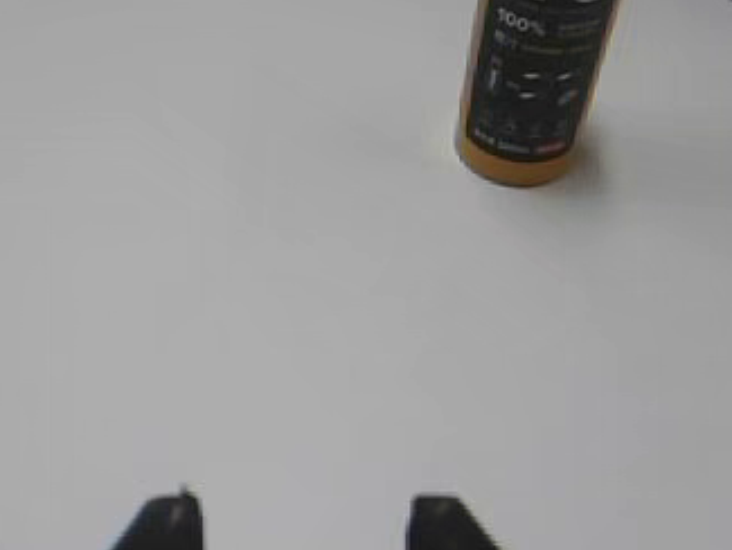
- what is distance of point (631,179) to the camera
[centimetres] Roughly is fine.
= 48
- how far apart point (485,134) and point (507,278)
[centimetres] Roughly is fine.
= 6
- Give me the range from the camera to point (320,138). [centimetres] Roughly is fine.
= 49
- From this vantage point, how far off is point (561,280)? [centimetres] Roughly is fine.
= 44
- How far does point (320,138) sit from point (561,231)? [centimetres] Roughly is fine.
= 11
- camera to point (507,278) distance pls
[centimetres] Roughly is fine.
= 44
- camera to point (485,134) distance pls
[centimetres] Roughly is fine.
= 46
